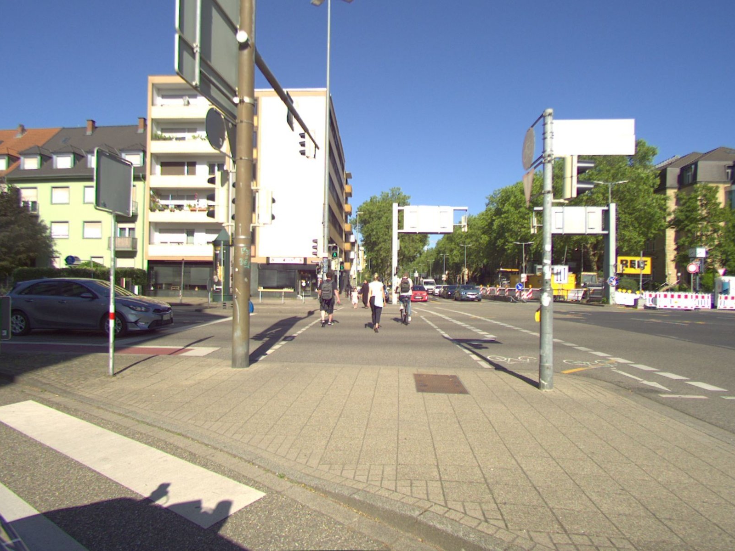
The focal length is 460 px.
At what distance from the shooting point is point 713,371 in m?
7.68

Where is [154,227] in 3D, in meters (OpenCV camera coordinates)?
(-18.15, -3.96, 37.81)

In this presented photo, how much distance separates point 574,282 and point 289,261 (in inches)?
1138

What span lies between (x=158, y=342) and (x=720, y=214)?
185 feet

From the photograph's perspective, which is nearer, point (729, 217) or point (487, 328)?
point (487, 328)

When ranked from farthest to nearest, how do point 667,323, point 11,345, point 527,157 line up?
point 667,323 → point 11,345 → point 527,157

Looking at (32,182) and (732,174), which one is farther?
(732,174)

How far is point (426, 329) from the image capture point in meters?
14.1

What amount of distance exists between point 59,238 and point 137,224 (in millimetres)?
7585

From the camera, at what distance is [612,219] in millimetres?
33111

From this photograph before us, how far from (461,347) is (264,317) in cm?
1022

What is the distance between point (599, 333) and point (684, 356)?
3.96 metres

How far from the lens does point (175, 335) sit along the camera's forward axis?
11.5 m

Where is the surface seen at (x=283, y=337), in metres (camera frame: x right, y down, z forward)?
(-2.11, 1.52, 11.34)

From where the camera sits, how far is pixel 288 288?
45.5 metres

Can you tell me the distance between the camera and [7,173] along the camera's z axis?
3899 centimetres

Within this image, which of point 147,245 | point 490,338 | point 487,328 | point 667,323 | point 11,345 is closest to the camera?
point 11,345

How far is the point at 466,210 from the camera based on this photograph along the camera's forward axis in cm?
3386

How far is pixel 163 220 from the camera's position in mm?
37011

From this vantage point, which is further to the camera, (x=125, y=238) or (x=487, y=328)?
(x=125, y=238)

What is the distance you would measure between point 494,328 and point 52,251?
39621 millimetres

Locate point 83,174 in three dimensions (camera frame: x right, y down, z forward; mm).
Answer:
(-24344, -8411, 37704)

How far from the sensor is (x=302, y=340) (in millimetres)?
10782
